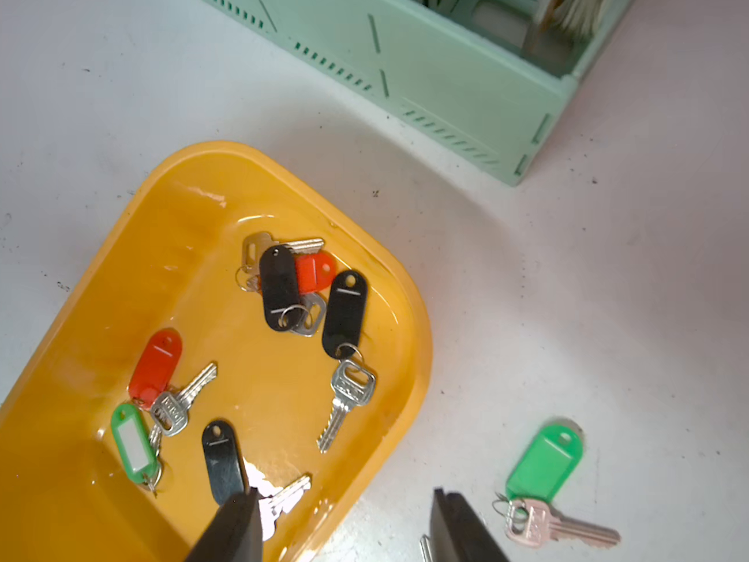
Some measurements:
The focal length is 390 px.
(1) What's the z-distance of the green key at column 554, row 453 from the camera, in centimetres? Format: JSON
Solution: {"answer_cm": 20.0}
(2) Distance from camera: which is greater, the red tag at column 161, row 352 or the silver key at column 539, row 523? Format: JSON
Solution: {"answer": "red tag"}
(3) Please tell me how long the green key at column 554, row 453 is. [centimetres] Format: JSON
Solution: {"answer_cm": 4.2}
(4) What depth does the camera see the black tag at column 343, row 323 at, in centimetres? Format: JSON
Solution: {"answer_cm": 22.3}
